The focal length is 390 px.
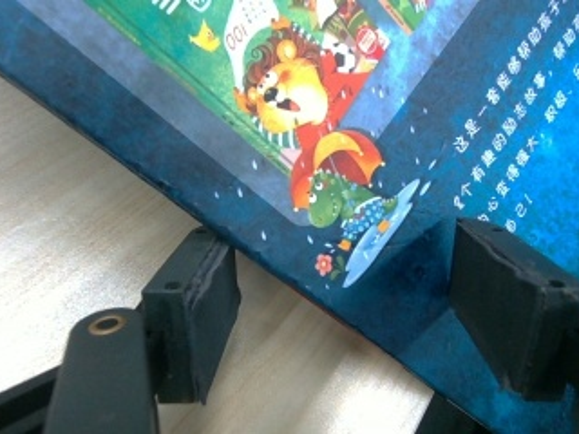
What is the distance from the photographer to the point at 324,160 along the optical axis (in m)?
0.085

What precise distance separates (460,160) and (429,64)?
2.4 cm

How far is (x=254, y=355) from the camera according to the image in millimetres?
111

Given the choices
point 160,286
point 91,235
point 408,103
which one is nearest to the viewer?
point 160,286

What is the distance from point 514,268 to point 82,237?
4.21 inches

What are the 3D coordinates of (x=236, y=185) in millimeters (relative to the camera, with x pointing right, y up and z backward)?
(-11, 6, -80)

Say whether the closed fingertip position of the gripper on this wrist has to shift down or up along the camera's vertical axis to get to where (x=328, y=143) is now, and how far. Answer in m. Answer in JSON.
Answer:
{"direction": "up", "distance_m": 0.023}

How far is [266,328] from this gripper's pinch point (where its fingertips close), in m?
0.034

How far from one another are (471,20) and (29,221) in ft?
0.414

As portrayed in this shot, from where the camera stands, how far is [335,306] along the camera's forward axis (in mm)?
87

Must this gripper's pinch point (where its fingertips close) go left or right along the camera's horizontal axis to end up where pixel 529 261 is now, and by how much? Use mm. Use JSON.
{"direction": "right", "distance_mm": 28}

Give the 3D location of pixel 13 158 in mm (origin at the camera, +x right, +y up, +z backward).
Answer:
(-78, 17, -115)

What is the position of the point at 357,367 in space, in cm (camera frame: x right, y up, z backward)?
(2.1, -4.6, -11.7)

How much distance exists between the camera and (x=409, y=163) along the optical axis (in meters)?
0.091

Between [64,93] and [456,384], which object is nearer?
[64,93]

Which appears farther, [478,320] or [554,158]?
[554,158]

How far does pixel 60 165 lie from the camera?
0.118m

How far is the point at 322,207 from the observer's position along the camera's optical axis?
0.281 ft

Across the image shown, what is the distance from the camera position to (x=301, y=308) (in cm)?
12.0

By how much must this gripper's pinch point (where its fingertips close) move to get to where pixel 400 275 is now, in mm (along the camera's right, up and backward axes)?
(10, -6, 21)

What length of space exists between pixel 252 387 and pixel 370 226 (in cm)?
5.6

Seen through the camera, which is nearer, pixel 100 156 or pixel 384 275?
pixel 384 275

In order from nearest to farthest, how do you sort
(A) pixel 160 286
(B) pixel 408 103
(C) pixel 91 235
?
(A) pixel 160 286 → (B) pixel 408 103 → (C) pixel 91 235

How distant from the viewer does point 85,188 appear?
0.117 m

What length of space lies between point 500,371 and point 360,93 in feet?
0.210

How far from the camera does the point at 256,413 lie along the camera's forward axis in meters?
0.105

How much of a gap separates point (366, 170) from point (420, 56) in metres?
0.031
